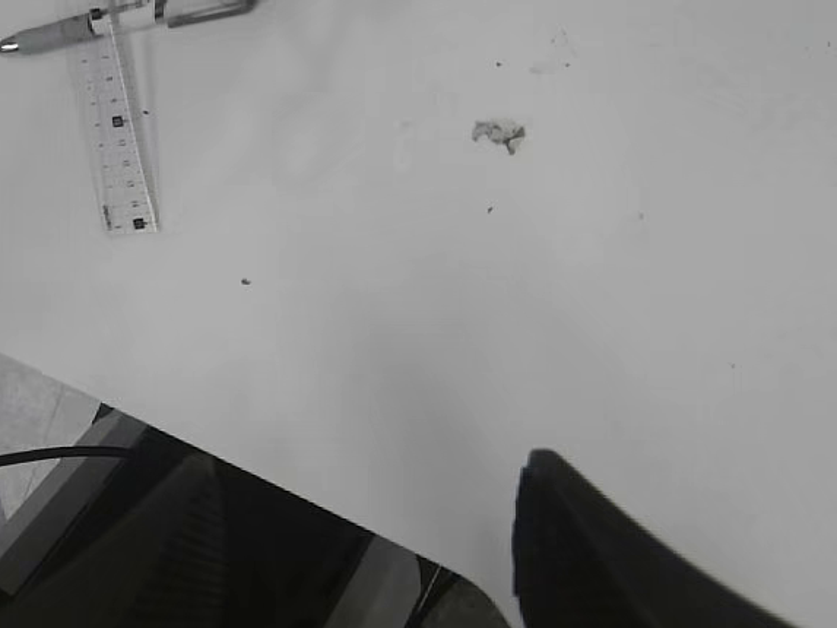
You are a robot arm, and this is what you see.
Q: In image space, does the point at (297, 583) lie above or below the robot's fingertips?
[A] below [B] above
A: A
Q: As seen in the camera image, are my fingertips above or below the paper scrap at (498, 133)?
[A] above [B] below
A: B
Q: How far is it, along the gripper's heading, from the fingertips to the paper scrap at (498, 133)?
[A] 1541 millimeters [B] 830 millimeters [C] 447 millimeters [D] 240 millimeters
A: D
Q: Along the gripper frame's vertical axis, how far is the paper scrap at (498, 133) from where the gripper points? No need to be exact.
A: 15 millimeters up
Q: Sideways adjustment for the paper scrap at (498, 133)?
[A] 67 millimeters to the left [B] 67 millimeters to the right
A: B
